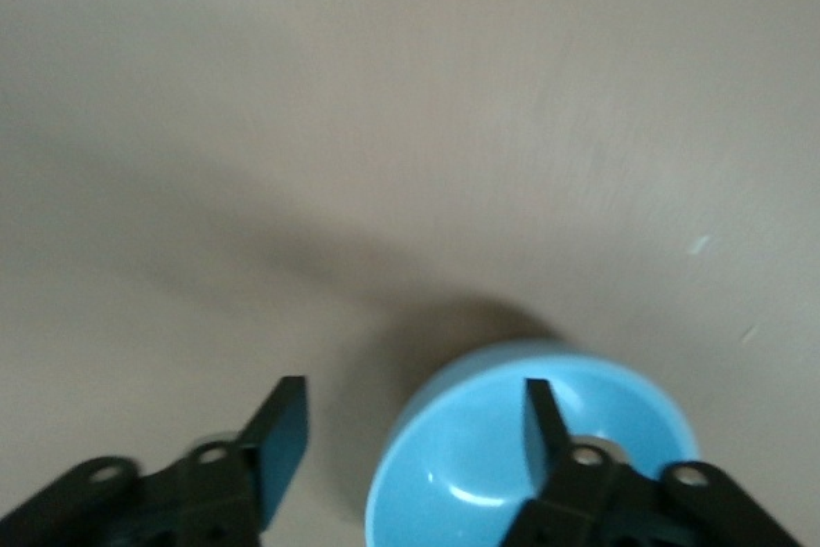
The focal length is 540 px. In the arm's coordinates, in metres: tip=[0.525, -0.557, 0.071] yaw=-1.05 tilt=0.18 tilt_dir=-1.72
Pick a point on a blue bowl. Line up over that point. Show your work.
Blue bowl: at (450, 483)
Where the gripper would land: (399, 329)
Offset right in the image ~ 0.020 m
Offset up in the image ~ -0.073 m
Image right, in the arm's axes = (cos(yaw), sin(yaw)) = (cos(-1.05), sin(-1.05)) = (0.498, -0.867)
Image up, in the arm's axes = (-sin(yaw), cos(yaw)) = (0.867, 0.498)
Move = offset right * image right + offset up * image up = 0.020 * (0.498, -0.867) + (-0.073) * (0.867, 0.498) = (-0.053, -0.054) m
Target = tip + move = (0.525, -0.557) + (-0.053, -0.054) = (0.472, -0.611) m
Distance to move = sqrt((-0.053)**2 + (-0.054)**2) = 0.076 m
Lined up before the move (within 0.02 m)? 0.076 >= 0.02, so no
